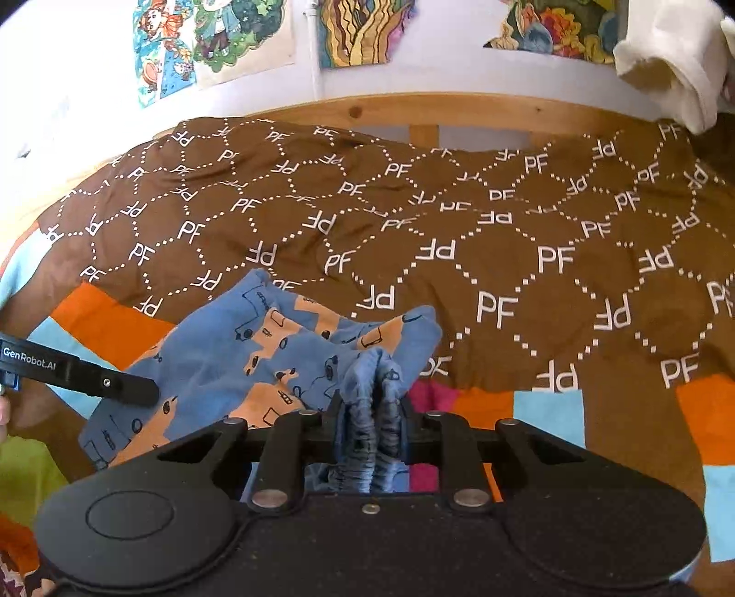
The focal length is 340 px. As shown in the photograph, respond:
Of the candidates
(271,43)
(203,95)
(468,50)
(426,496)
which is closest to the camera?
(426,496)

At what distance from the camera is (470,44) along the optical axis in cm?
40.5

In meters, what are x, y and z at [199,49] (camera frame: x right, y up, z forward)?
(-0.378, 0.585, 0.503)

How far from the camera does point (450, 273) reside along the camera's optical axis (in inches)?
10.39

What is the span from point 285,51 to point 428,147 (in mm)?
346

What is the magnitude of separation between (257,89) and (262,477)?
28.18 inches

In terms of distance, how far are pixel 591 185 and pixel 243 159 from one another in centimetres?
45.1

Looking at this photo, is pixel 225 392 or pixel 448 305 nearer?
pixel 225 392

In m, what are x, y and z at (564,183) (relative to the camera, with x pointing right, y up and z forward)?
(0.232, 0.162, 0.344)

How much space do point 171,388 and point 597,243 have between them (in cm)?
35.2

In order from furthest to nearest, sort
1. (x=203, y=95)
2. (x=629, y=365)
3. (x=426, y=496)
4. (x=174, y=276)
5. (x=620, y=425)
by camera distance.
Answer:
(x=203, y=95)
(x=174, y=276)
(x=629, y=365)
(x=620, y=425)
(x=426, y=496)

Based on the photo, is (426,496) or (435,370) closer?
(426,496)

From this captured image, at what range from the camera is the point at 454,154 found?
44.2cm

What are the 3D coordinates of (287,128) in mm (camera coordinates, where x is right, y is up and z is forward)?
(-130, 288, 456)

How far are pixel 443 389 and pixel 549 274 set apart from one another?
12.5cm

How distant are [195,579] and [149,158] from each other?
53.4 centimetres

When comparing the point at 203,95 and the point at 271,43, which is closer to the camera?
the point at 271,43

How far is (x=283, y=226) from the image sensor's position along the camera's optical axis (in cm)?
35.6

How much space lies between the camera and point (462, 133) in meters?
0.448

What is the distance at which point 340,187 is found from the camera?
436mm

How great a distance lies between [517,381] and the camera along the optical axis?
212 millimetres

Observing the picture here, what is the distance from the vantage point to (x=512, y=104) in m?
0.394

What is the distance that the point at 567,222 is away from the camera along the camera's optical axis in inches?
10.88
